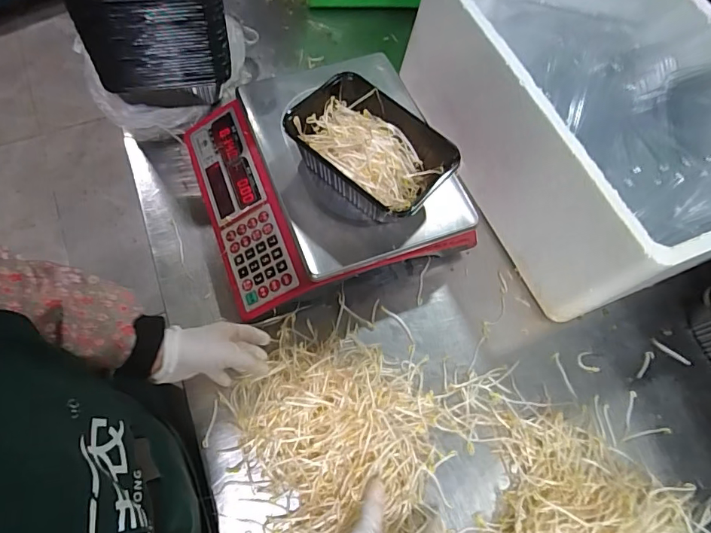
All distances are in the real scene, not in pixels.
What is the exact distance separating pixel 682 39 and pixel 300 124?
53.4 cm

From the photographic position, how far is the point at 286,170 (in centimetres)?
56.6

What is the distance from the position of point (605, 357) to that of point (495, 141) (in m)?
0.321

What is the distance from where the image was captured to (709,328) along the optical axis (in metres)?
0.641

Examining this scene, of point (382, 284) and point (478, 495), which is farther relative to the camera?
point (382, 284)

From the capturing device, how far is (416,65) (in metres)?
0.754

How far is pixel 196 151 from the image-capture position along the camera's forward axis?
24.91 inches

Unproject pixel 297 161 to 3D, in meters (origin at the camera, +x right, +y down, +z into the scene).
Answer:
(-0.075, -0.132, 0.571)

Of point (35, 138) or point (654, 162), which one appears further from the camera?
point (35, 138)

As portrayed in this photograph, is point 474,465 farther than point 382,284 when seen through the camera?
No

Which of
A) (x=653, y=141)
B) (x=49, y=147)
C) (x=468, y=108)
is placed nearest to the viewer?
(x=653, y=141)

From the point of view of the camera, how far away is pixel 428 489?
54.2cm

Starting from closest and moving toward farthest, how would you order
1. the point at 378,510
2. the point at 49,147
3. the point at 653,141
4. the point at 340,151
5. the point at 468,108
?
the point at 378,510, the point at 340,151, the point at 653,141, the point at 468,108, the point at 49,147

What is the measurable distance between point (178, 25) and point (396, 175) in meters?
0.333

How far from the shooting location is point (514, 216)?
2.103 feet

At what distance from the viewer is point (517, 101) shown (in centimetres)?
56.4

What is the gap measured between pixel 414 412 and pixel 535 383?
16.4 cm

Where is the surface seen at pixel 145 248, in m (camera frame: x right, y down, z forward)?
(-0.683, -0.060, 1.431)

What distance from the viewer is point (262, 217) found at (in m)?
0.572

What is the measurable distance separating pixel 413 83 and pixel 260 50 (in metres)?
0.265

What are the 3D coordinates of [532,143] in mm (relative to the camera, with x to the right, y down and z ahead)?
(208, -147, 568)

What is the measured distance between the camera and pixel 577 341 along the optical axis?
64.0 centimetres

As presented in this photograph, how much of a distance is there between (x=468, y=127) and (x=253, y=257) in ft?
1.197
